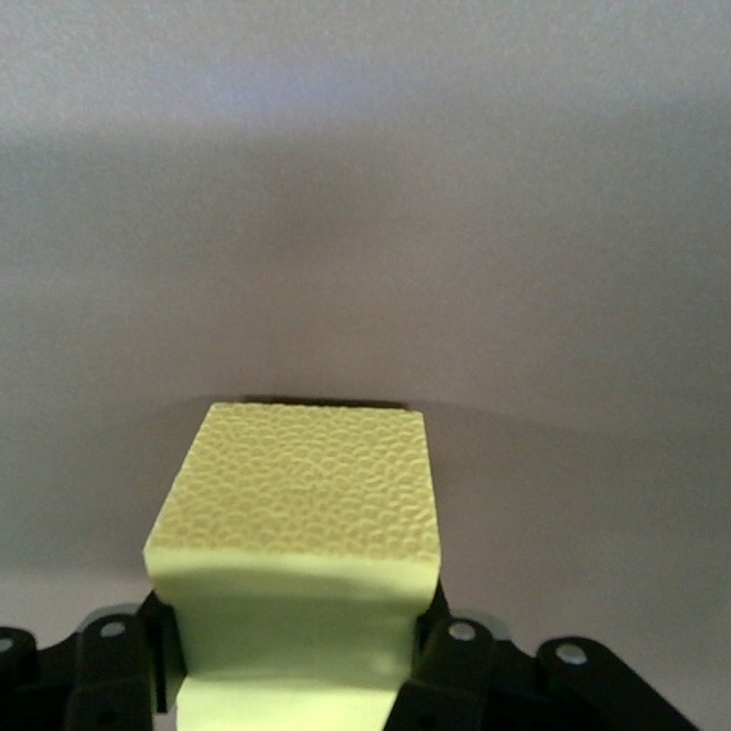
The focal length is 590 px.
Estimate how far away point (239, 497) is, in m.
0.129
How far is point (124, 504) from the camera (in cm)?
19.4
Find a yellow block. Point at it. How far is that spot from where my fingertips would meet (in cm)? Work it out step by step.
Where the fingertips would meet: pixel (305, 595), depth ≈ 16.4 cm
Yellow block: pixel (293, 549), depth ≈ 11.5 cm
Ahead = object depth - fingertip depth = 11.5 - 16.4 = -4.9 cm
Right of the fingertips ≈ 0.1 cm
Down from the fingertips ≈ -2.8 cm
Distance = √(ahead² + right² + down²) = √((-4.9)² + 0.1² + (-2.8)²) = 5.6 cm
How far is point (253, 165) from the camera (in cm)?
14.1
